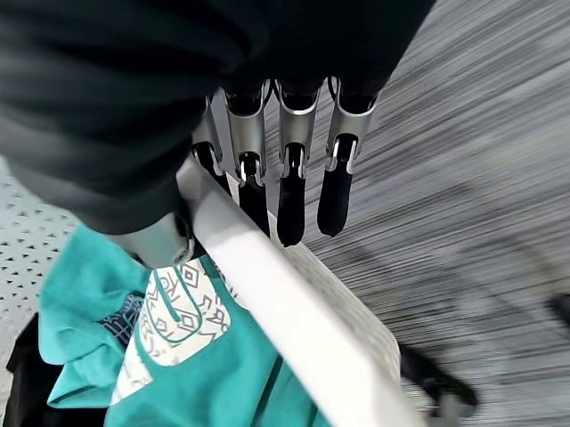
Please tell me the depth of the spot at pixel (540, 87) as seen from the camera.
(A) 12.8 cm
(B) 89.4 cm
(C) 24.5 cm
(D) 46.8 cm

D

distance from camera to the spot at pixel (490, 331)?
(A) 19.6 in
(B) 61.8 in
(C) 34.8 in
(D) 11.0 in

A

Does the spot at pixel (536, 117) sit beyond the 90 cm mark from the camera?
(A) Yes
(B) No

B

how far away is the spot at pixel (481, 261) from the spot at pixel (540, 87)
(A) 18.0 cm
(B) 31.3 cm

B

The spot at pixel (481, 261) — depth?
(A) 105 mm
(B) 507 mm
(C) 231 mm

B

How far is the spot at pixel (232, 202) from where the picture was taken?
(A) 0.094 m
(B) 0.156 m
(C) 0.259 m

A

